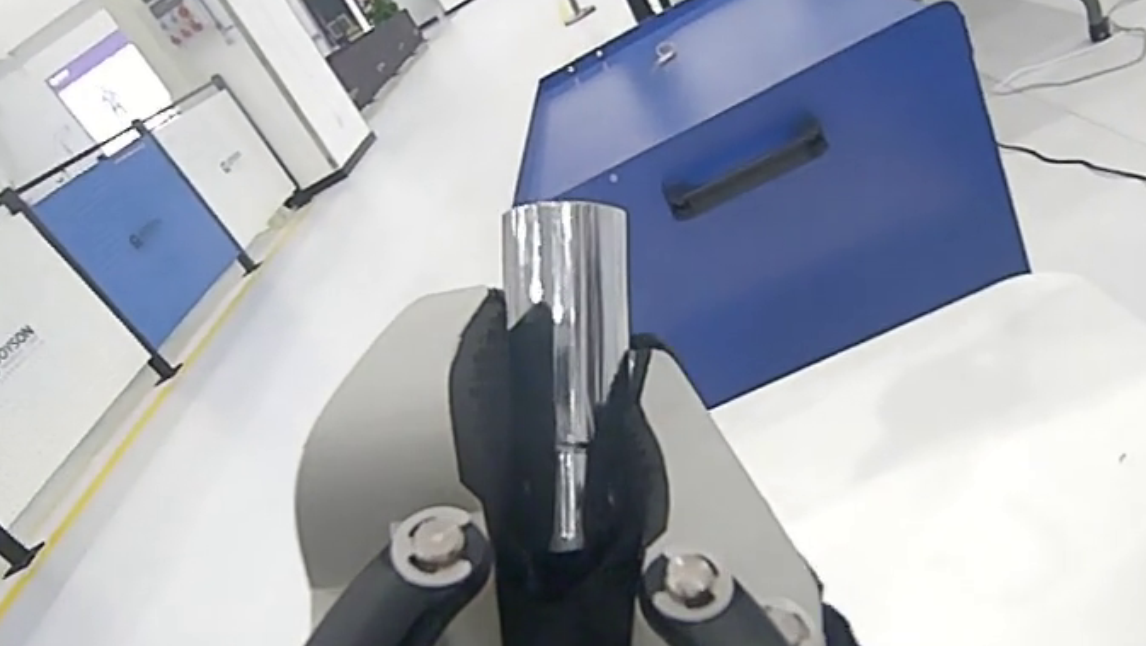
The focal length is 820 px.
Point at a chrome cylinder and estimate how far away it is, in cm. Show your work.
Pixel: (564, 348)
Edges: (562, 201), (573, 552)
Size in the image = sqrt((573 - 562)^2 + (552 - 201)^2) = 351 px
Physical size: about 5.2 cm
Distance = focal length * physical size / size in the image = 820 * 5.2 / 351 = 12.1 cm
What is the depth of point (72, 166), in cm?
437.9
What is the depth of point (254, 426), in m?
3.06
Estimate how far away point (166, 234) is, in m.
4.82
